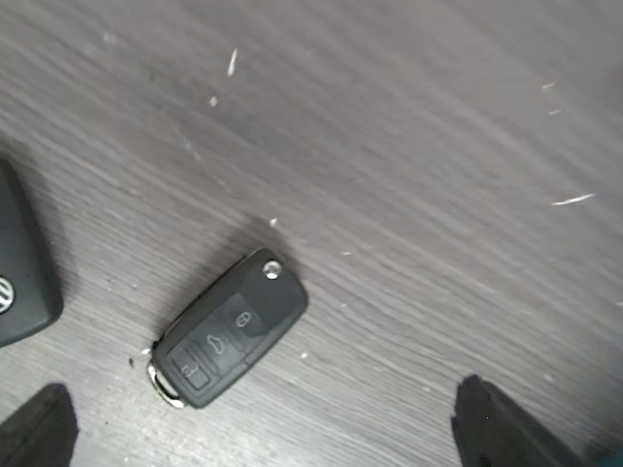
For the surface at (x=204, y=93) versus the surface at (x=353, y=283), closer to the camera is the surface at (x=204, y=93).
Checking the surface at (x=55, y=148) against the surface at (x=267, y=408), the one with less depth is the surface at (x=55, y=148).
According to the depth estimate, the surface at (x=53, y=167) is 5.8 in from the camera.
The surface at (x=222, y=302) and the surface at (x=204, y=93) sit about 3.2 in from each other.
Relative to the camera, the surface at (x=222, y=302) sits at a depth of 6.3 in.
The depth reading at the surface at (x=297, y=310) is 6.7 in.
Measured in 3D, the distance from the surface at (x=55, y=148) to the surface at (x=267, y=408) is 5.4 in.
